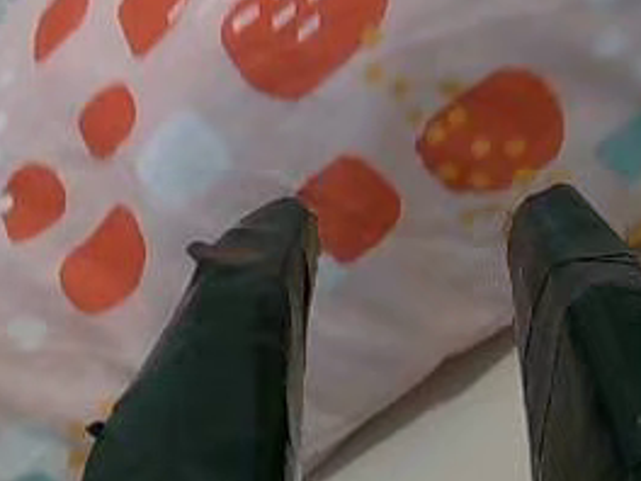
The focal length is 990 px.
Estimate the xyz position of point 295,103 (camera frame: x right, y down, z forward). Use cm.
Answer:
(-0.7, -3.7, 26.7)

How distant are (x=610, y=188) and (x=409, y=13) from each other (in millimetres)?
75

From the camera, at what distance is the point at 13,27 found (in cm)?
34.9

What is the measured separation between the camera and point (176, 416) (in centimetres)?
7.1

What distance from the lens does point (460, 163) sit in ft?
0.869

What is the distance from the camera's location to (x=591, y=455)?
0.242ft

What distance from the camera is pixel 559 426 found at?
8.3 cm

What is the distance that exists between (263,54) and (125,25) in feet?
0.182

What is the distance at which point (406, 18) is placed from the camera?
0.251 meters

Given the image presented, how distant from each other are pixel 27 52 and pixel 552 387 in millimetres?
284

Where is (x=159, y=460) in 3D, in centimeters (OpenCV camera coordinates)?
(-1.1, 1.5, 6.9)

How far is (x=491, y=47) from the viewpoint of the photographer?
249mm

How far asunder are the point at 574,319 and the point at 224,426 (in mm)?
29

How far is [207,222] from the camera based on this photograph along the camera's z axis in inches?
11.31

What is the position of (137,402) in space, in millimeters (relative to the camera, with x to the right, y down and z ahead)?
(-14, 12, 76)

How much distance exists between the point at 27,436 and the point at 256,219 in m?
0.252

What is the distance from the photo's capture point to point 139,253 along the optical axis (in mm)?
297
